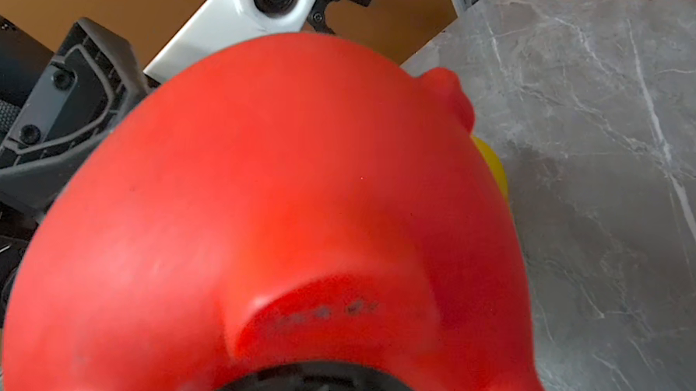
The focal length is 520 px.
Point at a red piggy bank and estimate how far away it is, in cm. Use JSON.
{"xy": [284, 217], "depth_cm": 7.8}
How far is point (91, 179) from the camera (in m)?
0.092
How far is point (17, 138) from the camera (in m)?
0.179
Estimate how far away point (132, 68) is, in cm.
16.3
